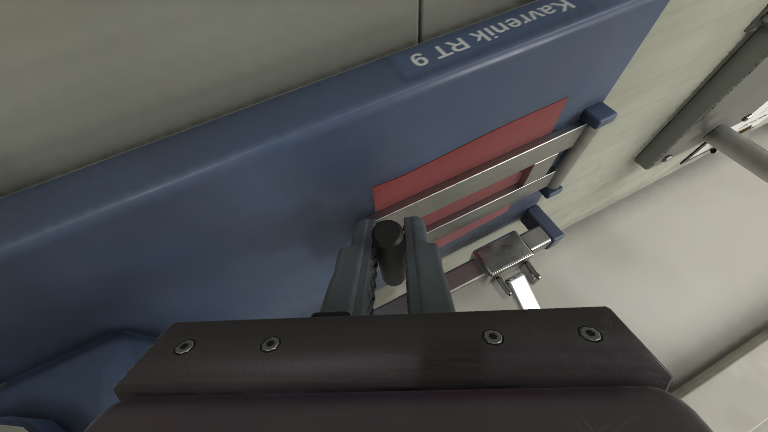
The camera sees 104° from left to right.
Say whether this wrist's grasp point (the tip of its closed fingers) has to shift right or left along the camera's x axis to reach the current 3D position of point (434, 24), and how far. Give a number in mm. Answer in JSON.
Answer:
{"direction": "right", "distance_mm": 19}

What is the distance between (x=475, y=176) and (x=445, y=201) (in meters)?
0.024

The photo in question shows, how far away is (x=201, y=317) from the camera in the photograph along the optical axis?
0.188 metres

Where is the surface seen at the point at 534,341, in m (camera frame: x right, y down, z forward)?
(0.032, 0.027, 0.065)

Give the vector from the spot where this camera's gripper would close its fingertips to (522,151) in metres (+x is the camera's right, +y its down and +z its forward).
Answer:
(0.086, -0.051, 0.031)

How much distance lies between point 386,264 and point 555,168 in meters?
0.182

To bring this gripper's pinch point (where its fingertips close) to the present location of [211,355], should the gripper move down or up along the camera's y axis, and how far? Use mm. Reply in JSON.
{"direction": "down", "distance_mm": 22}

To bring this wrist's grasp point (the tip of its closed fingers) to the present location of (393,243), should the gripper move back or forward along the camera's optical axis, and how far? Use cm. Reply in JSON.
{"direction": "back", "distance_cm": 3.7}

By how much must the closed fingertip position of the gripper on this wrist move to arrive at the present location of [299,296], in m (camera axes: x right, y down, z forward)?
(-0.068, 0.051, 0.066)

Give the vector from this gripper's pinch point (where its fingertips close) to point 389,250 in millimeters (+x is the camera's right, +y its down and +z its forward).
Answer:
(-1, 5, -35)

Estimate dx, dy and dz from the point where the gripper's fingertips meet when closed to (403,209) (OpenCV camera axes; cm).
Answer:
(0.8, -1.4, 1.7)

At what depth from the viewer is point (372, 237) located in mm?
130

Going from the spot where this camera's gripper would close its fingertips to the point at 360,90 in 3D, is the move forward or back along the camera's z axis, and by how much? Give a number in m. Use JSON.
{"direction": "back", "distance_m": 0.040}

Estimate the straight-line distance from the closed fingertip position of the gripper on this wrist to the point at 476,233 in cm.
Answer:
16.3

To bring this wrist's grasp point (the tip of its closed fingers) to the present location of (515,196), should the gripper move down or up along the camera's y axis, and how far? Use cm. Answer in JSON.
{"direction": "up", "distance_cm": 2.6}

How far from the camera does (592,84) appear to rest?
179 mm

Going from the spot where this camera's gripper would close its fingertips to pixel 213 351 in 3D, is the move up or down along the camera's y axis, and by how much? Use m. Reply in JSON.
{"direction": "down", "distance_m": 0.021}

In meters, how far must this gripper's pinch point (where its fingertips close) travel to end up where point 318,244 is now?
0.048

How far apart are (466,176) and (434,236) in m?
0.065

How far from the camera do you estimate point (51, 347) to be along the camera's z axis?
0.481 ft
